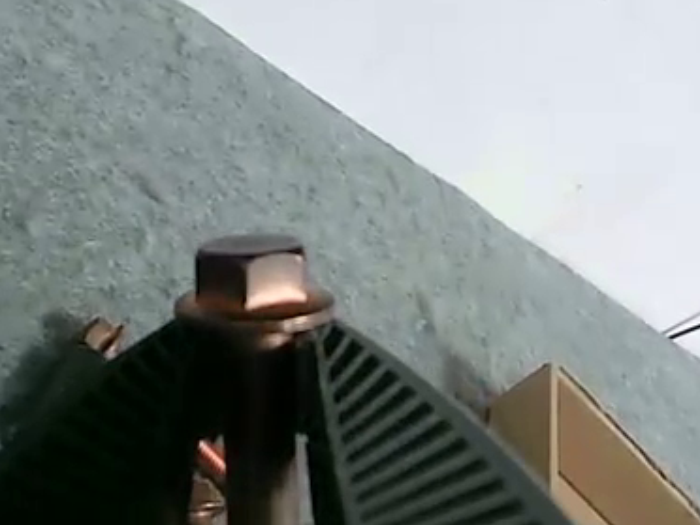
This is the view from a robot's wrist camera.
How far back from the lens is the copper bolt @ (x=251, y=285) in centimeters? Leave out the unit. 11.6
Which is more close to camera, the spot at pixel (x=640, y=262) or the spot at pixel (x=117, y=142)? spot at pixel (x=117, y=142)
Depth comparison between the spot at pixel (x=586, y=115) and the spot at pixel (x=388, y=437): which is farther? spot at pixel (x=586, y=115)
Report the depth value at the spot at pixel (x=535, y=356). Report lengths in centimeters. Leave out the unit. 53.2
